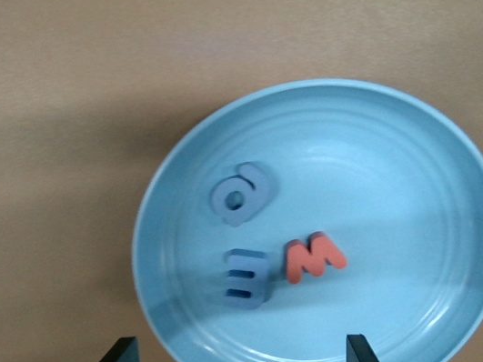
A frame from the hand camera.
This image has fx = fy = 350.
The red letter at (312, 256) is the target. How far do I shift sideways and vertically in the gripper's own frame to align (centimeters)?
In the gripper frame, pointing the fingers straight at the red letter at (312, 256) calls for a shift of 3.7 cm right and 3.0 cm up.
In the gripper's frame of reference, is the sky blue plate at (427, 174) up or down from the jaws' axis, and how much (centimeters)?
The up/down move of the end effector in its own frame that lines it up with the sky blue plate at (427, 174) is 7.7 cm up.
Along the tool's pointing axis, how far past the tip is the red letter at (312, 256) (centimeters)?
3.9 cm ahead.
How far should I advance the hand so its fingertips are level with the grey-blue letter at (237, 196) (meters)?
0.037 m ahead.
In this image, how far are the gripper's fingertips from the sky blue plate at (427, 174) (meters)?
The fingertips are 0.127 m from the sky blue plate at (427, 174).
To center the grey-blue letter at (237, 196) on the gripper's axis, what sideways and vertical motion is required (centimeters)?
The sideways and vertical offset from the gripper's axis to the grey-blue letter at (237, 196) is 0.5 cm left and 6.5 cm up.
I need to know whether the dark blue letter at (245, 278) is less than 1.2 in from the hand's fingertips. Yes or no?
no
